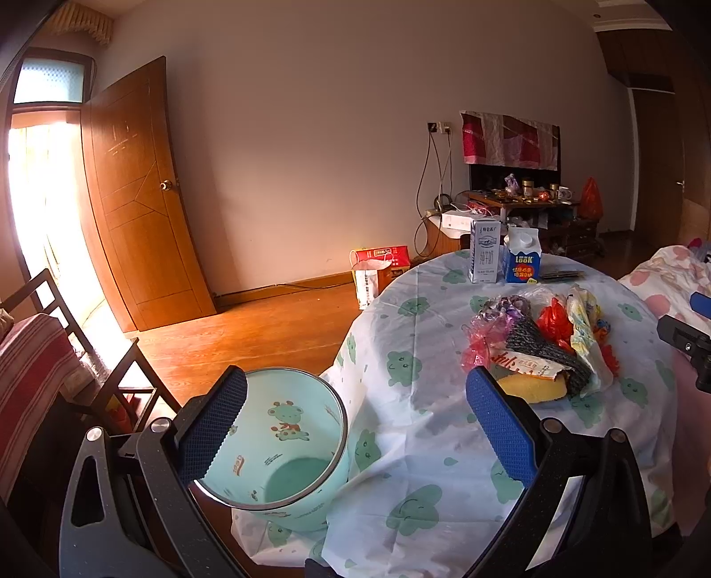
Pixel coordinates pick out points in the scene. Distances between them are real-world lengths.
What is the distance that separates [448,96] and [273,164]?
1275 mm

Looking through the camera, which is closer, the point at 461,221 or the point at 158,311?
the point at 461,221

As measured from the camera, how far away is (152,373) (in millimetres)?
848

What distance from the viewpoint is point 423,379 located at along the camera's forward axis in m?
0.319

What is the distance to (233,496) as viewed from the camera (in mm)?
277

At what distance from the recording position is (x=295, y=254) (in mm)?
1835

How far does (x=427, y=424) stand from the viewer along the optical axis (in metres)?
0.256

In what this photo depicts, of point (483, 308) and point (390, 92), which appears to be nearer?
point (483, 308)

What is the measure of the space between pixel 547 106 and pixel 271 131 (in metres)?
2.194

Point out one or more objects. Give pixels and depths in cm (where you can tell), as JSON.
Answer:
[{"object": "mint green bin", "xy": [289, 444], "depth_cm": 44.9}, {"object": "wooden chair", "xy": [73, 326]}]

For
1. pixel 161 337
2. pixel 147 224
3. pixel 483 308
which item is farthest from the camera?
pixel 161 337

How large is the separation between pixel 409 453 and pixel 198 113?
77.95 inches

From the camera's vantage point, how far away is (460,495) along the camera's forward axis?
206 millimetres

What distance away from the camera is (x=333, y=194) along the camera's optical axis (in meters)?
1.691

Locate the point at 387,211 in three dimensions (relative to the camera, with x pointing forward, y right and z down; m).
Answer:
(1.794, 0.215, -0.546)

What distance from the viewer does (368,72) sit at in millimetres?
1345

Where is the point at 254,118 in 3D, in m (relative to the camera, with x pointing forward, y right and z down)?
(1.382, -0.632, -1.086)

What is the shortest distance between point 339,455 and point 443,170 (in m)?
1.868
